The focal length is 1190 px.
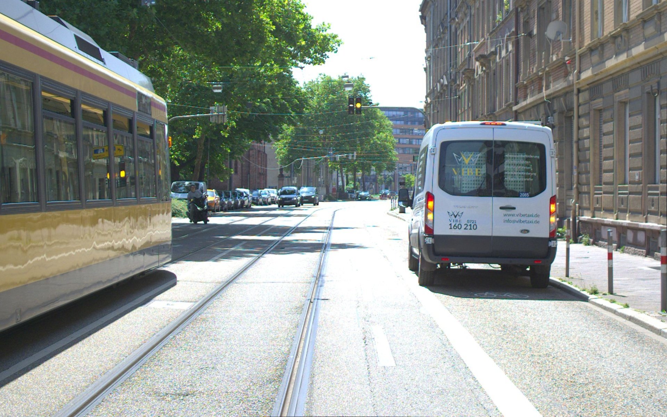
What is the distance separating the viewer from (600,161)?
29.9 meters

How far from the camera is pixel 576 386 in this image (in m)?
9.46

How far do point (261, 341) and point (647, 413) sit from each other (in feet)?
15.2

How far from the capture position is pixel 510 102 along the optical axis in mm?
47371

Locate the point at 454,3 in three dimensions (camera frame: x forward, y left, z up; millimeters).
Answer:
(71457, -7400, 11952)

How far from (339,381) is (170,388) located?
1337mm

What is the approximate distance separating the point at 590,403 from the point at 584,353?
2.76 m

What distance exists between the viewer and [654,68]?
81.2 ft

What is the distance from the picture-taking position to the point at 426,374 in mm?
9840

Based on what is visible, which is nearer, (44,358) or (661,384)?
(661,384)

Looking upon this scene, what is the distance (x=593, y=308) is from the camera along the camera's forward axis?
15.8 meters

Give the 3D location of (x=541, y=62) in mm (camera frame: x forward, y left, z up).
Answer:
(39195, -6922, 4637)

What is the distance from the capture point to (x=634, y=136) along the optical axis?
27175 millimetres

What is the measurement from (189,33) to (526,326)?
102ft

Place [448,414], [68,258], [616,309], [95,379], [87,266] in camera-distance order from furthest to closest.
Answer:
1. [616,309]
2. [87,266]
3. [68,258]
4. [95,379]
5. [448,414]

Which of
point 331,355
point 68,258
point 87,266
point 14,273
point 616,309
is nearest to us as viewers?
point 14,273

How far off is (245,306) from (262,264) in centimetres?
887

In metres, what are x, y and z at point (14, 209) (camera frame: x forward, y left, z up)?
(10.10, 2.69, -0.05)

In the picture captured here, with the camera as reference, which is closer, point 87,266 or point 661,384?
point 661,384

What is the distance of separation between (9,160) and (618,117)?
20347 mm

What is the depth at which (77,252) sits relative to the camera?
12.5 metres

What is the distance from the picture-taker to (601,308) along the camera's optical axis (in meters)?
15.9
